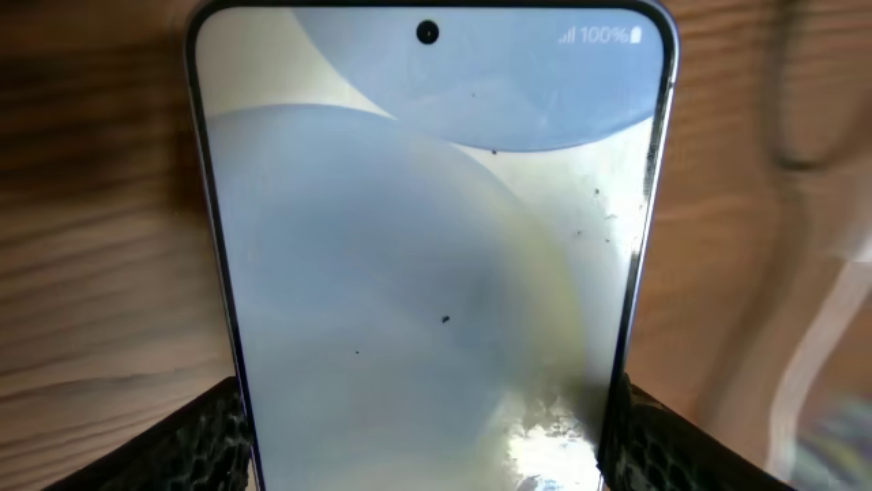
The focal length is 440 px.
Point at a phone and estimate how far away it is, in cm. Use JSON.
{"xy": [431, 134], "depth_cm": 6.7}
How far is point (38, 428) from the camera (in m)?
0.118
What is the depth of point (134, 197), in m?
0.107
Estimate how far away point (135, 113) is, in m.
0.100
